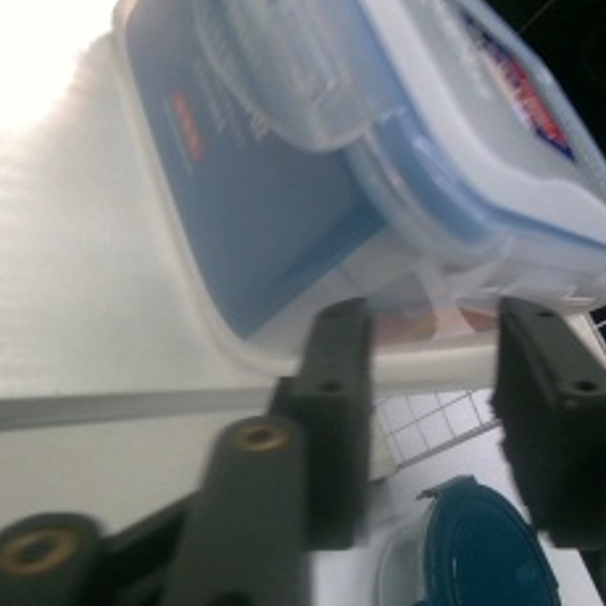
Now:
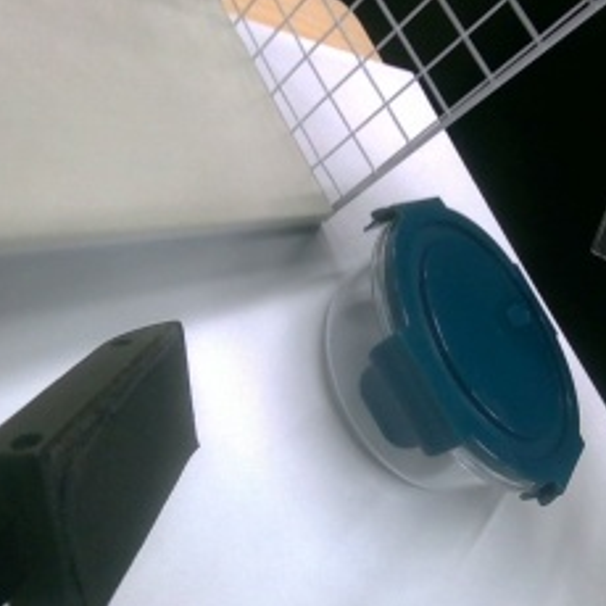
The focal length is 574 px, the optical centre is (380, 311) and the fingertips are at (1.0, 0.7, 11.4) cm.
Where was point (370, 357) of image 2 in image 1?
out of view
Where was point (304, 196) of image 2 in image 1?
[378, 460]
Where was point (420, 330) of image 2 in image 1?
[443, 593]
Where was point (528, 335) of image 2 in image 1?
[531, 590]
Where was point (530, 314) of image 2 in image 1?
[537, 571]
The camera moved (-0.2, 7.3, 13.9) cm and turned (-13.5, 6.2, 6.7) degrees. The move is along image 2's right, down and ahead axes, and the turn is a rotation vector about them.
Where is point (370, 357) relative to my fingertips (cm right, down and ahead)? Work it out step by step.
Match in image 1: out of view, so can't triangulate
Depth by eye ≈ 22.6 cm
Right of the camera = (x - centre x) × depth / focal length = (370 - 380) × 22.6 / 574 = -0.4 cm
Down from the camera = (y - centre y) × depth / focal length = (357 - 311) × 22.6 / 574 = 1.8 cm
From the fingertips = (right, down, depth) - fingertips = (-0.4, 1.8, 22.6) - (1.0, 0.7, 11.4) = (-1.4, 1.1, 11.2) cm
Would the fingertips close on that exact spot? no
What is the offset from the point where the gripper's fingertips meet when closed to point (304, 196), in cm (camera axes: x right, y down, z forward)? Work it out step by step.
Match in image 1: (378, 460)
Lens distortion: small
Corrected for the turn = (378, 460) rotated by (13.5, -6.2, -6.7) degrees = (326, 325)
Shift in y = 325 - 196 = 129 px
Pixels from centre = 325 - 311 = 14 px
Depth = (focal length × move down - pixels from centre × move ahead) / shift = (574 × 7.3 - 14 × 13.9) / 129 = (4190.2 - 194.6) / 129 = 3995.6 / 129 = 31.0 cm
Right of the camera = (x - centre x) × depth / focal length = (304 - 380) × 31.0 / 574 = -4.1 cm
Down from the camera = (y - centre y) × depth / focal length = (196 - 311) × 31.0 / 574 = -6.2 cm
From the fingertips = (right, down, depth) - fingertips = (-4.1, -6.2, 31.0) - (1.0, 0.7, 11.4) = (-5.1, -6.9, 19.6) cm
Would the fingertips close on that exact spot? no
